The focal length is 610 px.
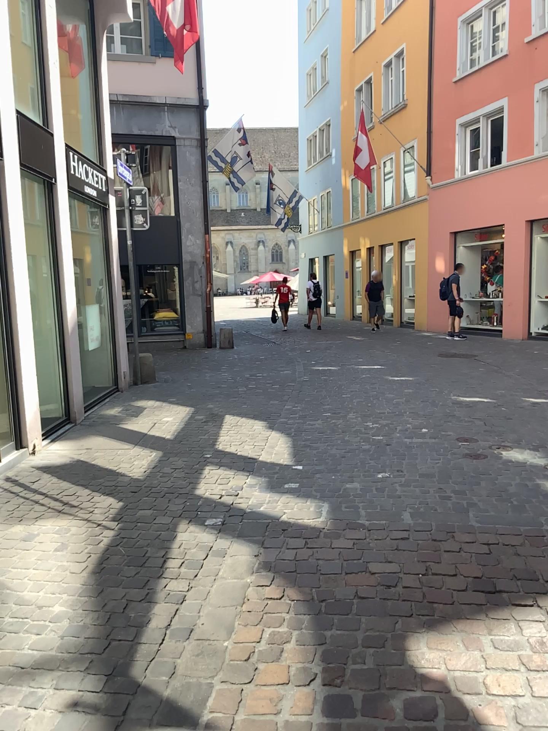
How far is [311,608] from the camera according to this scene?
8.16 ft

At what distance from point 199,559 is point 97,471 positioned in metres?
1.76

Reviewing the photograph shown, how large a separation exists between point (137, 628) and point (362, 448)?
2.75 meters

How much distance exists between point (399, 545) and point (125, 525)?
152 centimetres

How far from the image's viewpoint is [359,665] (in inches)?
82.8

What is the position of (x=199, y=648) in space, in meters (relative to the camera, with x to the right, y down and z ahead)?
(-0.28, 1.06, 2.28)

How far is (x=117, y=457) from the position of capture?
15.9 feet

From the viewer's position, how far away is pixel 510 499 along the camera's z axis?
3625 millimetres

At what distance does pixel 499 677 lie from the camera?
2006mm

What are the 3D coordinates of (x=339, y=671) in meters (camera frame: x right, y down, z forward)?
(0.22, 1.05, 2.08)

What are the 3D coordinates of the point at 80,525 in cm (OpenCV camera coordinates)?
(-110, 92, 344)

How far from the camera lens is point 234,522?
346 cm

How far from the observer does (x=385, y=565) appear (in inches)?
111

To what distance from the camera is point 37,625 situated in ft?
7.94

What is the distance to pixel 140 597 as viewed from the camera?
104 inches

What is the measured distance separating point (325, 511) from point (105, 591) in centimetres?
136
